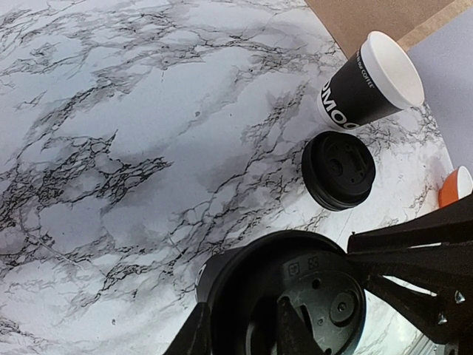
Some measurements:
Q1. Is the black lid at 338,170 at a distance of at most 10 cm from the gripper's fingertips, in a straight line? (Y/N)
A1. N

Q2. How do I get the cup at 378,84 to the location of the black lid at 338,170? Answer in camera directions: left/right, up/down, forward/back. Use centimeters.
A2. 2.8 cm to the left, then 7.9 cm down, then 4.7 cm forward

